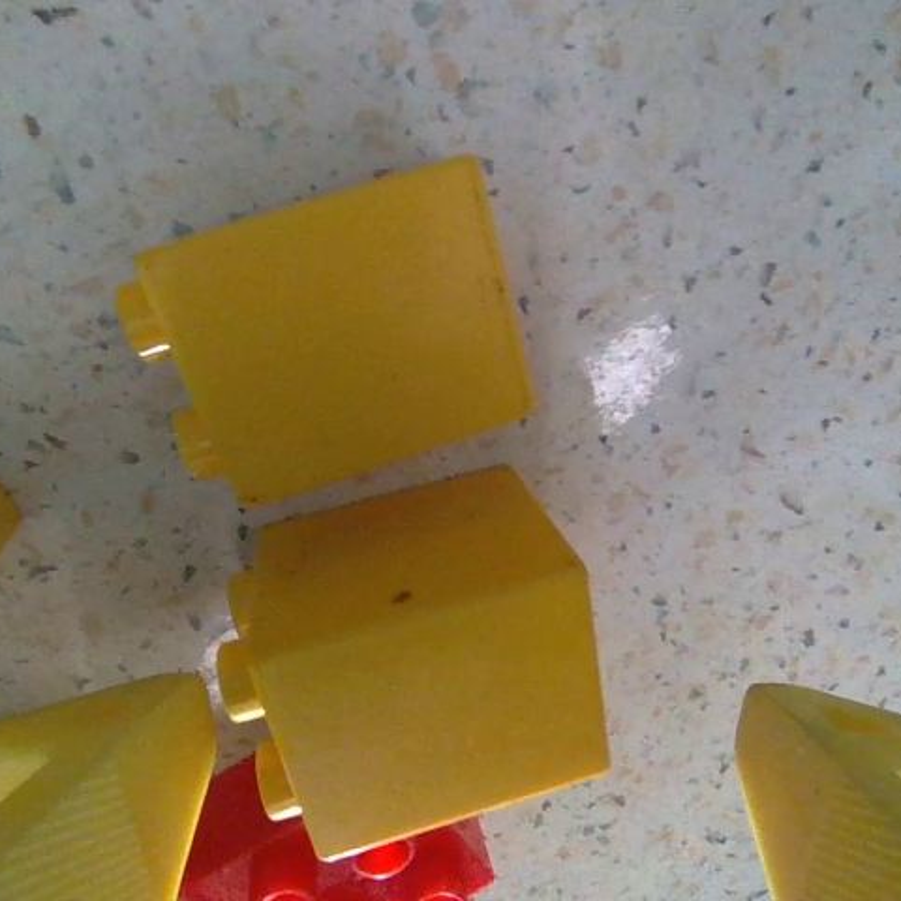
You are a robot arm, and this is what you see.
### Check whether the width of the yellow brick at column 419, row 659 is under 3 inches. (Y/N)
Y

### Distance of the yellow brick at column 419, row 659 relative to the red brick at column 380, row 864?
As the crow flies, the red brick at column 380, row 864 to the yellow brick at column 419, row 659 is 1.6 inches.

